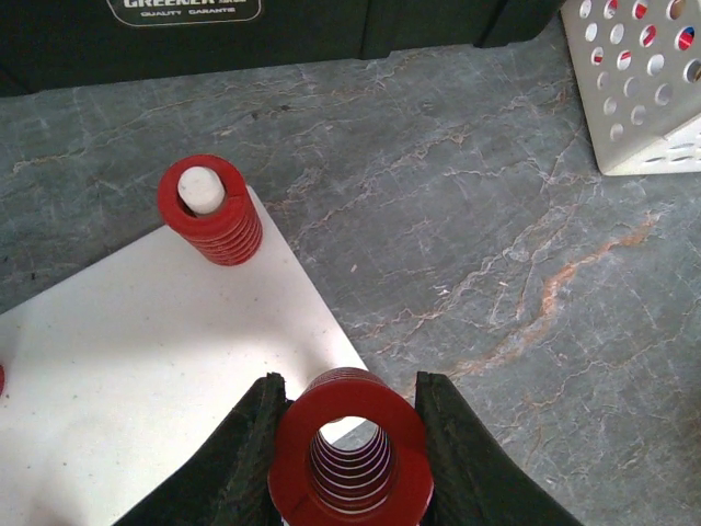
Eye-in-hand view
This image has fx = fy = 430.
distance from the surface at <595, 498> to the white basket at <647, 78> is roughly 0.19 meters
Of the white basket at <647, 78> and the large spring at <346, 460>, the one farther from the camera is the white basket.
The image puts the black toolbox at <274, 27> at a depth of 0.21 meters.
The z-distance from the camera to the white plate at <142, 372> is 0.18 meters.
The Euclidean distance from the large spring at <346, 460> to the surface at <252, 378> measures 0.09 meters.
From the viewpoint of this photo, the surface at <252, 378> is 0.18 meters away.
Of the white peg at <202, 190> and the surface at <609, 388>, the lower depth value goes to the white peg at <202, 190>.
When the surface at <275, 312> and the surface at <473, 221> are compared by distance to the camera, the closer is the surface at <275, 312>.
